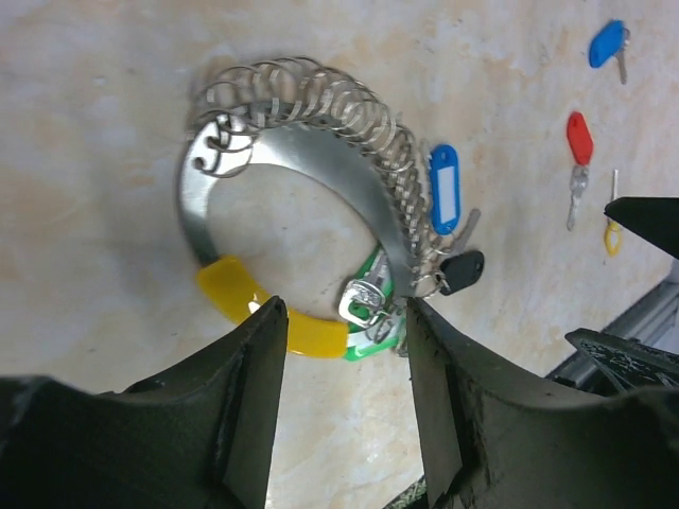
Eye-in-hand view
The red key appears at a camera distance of 31.1 centimeters.
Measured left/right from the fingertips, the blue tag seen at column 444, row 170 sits 5.0 centimeters to the right.
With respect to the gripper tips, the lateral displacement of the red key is 17.4 centimeters to the right.
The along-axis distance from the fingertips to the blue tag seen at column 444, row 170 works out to 9.3 centimeters.
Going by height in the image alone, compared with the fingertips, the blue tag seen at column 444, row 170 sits higher.
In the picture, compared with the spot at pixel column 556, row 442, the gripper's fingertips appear higher.
